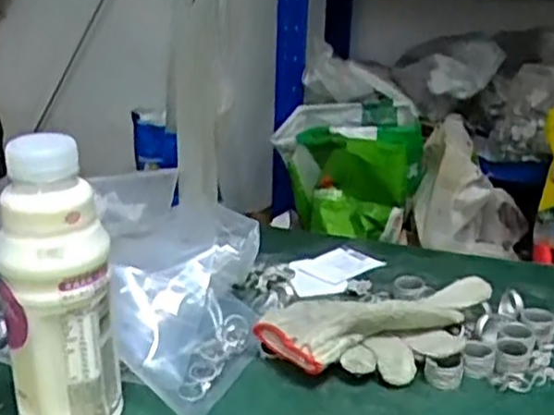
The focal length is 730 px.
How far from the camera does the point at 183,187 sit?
716mm

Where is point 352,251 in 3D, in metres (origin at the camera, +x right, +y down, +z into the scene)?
(0.079, 0.046, 0.760)

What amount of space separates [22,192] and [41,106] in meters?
2.316

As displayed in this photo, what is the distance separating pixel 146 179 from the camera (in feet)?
2.349

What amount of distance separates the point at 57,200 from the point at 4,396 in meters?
0.173

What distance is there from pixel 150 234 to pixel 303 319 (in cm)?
15.5

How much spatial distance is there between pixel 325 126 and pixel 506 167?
17.92 inches

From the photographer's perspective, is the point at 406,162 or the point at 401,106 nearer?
the point at 406,162

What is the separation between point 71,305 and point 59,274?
0.022m

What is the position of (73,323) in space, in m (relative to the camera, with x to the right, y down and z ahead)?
(-0.122, 0.069, 0.439)

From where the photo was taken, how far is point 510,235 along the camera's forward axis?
177.7 cm

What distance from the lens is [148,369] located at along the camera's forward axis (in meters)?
0.538

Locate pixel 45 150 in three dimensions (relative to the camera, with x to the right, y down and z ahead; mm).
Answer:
(-133, -33, 422)

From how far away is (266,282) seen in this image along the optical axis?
2.163 feet

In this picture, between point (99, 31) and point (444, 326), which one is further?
point (99, 31)

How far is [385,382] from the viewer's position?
0.533 meters

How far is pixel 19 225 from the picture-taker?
16.49 inches

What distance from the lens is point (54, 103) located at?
2513 mm

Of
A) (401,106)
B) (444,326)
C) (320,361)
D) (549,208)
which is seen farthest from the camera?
(401,106)

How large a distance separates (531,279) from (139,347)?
37.4 centimetres

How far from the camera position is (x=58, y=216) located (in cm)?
41.9

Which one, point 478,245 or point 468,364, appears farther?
point 478,245

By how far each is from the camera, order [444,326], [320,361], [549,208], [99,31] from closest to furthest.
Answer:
[320,361]
[444,326]
[549,208]
[99,31]
